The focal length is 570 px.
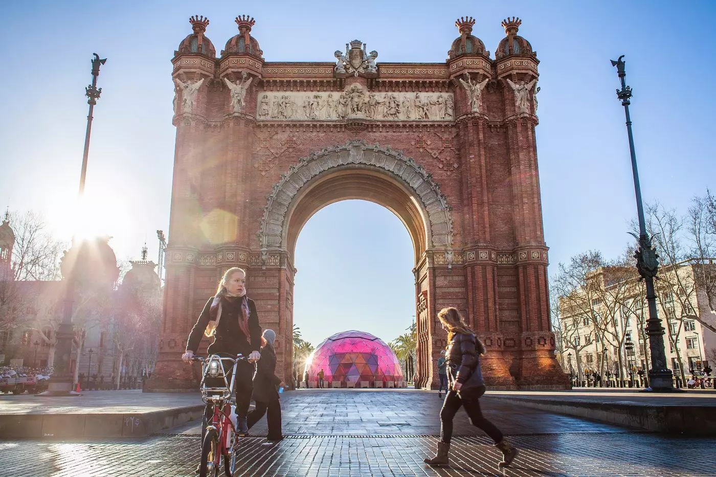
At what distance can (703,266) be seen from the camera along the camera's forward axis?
97.0 ft

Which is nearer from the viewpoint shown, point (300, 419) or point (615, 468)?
point (615, 468)

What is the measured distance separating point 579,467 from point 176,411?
7076 mm

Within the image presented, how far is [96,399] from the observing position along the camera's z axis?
1639 centimetres

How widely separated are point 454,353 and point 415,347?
6901 centimetres

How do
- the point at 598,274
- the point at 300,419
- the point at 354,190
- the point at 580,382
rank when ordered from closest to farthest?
the point at 300,419
the point at 354,190
the point at 598,274
the point at 580,382

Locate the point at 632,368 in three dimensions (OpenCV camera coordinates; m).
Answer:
(23.22, 11.04, 48.25)

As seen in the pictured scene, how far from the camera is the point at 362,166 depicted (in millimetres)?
28109

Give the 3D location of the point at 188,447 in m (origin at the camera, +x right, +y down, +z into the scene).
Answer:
(-2.27, 2.80, 7.62)

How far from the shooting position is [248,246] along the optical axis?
87.8 feet

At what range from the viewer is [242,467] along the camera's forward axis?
6.10 metres

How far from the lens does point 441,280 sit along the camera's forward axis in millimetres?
26531

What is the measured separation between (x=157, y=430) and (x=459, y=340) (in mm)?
5509

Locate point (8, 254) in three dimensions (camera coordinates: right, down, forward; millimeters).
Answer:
(-28504, 1336, 46562)

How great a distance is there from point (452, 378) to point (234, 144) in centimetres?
2243

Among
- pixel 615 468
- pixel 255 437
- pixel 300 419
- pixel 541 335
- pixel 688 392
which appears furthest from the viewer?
pixel 541 335

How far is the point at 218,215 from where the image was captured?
88.1 ft

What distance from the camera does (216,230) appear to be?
26766 millimetres

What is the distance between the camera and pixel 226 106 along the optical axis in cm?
2827

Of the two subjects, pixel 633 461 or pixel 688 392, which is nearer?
pixel 633 461

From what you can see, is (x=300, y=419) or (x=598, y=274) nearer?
(x=300, y=419)

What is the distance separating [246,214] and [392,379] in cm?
2925

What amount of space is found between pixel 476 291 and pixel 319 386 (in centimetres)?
2478
